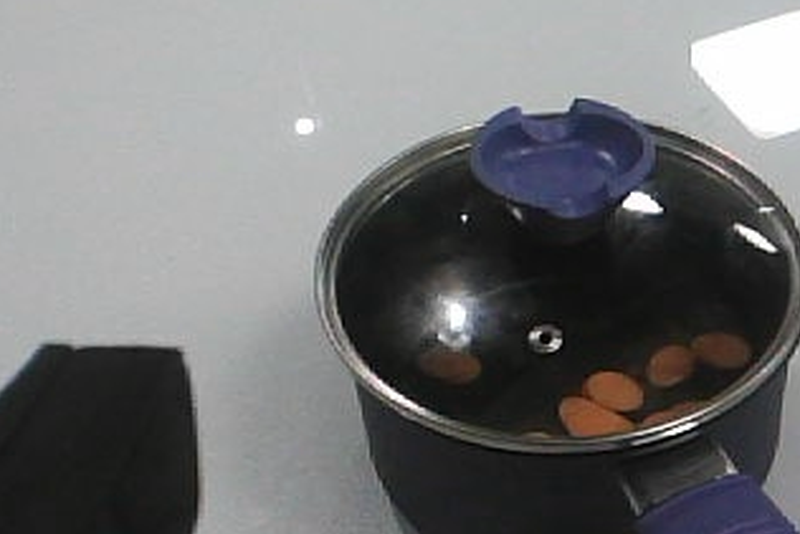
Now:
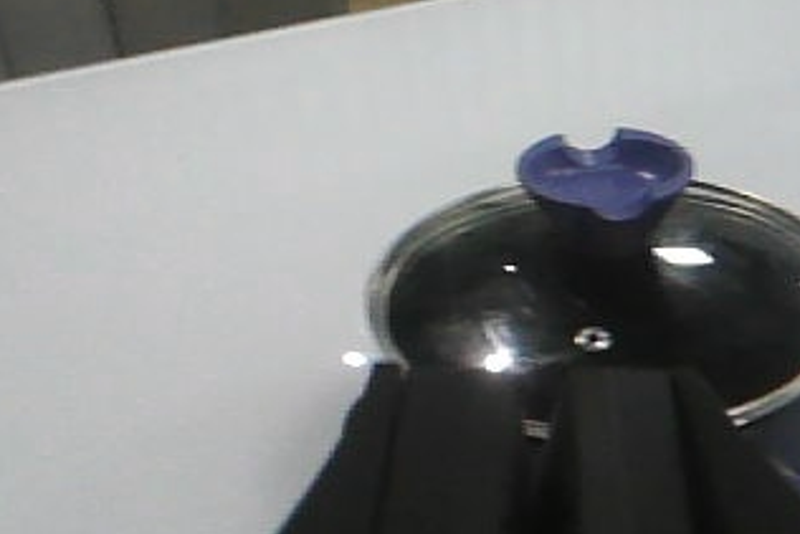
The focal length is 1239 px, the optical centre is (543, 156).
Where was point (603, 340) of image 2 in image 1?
[555, 339]
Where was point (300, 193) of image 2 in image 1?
[247, 80]
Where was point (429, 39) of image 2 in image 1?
out of view
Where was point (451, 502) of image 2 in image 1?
on the gripper
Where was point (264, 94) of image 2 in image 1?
out of view
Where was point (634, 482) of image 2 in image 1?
on the gripper
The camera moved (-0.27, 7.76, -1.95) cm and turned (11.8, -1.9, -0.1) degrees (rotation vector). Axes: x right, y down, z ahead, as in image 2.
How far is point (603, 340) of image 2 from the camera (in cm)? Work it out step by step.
In image 1: (555, 339)
Lens distortion: small
Without the rotation = (555, 339) rotated by (-11.8, 1.9, 0.1) degrees = (597, 612)
Shift in y = 612 − 340 = 272 px
Pixels from centre = 612 − 156 = 456 px
Depth = (focal length × move down − pixels from centre × move ahead) / shift = (1239 × 7.76 − 456 × (-1.95)) / 272 = (9614.64 − (-889.2)) / 272 = 10503.84 / 272 = 38.6 cm
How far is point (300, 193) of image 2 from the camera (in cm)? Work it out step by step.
In image 1: (247, 80)
Lens distortion: small
Without the rotation = (247, 80) rotated by (-11.8, 1.9, 0.1) degrees = (288, 336)
Shift in y = 336 − 193 = 143 px
Pixels from centre = 336 − 156 = 180 px
Depth = (focal length × move down − pixels from centre × move ahead) / shift = (1239 × 7.76 − 180 × (-1.95)) / 143 = (9614.64 − (-351)) / 143 = 9965.64 / 143 = 69.7 cm
